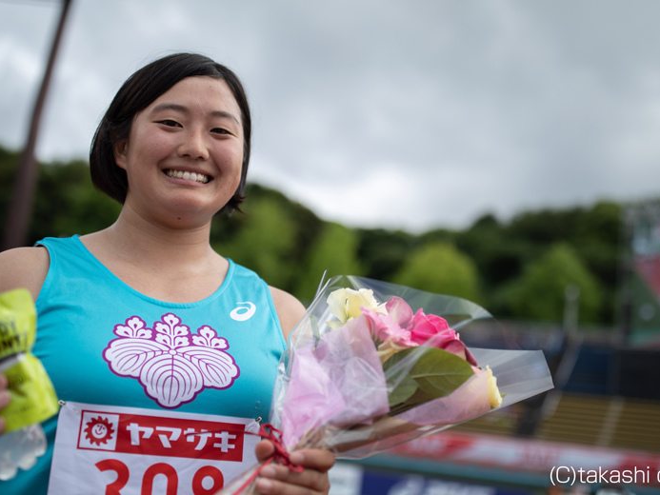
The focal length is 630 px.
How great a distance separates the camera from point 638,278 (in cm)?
2370

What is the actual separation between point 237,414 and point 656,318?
25.0 metres

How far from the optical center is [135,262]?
5.42 feet

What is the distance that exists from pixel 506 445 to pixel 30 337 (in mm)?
16864

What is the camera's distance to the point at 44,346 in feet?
4.66

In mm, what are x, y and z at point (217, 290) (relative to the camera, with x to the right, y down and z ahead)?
(-300, 116, 1673)

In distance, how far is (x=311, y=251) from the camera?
142 feet

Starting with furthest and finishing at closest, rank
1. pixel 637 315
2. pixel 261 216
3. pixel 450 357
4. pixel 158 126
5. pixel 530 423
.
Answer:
pixel 261 216 → pixel 637 315 → pixel 530 423 → pixel 158 126 → pixel 450 357

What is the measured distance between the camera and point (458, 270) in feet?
139

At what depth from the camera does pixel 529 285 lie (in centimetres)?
4384

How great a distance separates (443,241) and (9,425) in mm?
51096

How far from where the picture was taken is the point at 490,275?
54157 mm

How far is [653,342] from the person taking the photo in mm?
23176

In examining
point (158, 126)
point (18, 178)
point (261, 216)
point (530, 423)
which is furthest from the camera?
point (261, 216)

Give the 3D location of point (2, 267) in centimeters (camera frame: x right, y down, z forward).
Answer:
(-76, 5, 147)

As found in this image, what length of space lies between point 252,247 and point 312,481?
35.1 m

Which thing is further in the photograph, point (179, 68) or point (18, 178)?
point (18, 178)

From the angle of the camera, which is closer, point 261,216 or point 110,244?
point 110,244

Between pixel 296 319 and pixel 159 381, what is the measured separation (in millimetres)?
469

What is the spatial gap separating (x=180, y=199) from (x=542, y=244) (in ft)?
193

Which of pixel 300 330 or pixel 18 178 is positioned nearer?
pixel 300 330

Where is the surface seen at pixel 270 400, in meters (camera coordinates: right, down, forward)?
(-0.15, 0.38, 1.56)

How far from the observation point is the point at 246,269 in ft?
6.02
